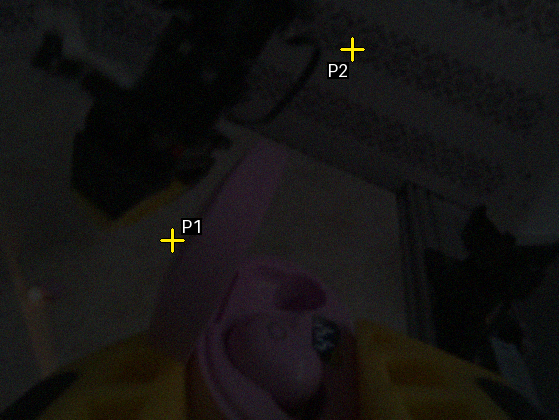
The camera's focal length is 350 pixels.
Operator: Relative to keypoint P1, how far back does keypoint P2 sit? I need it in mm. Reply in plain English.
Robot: by 219 mm
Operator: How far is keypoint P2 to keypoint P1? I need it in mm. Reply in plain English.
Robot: I'd say 466 mm.
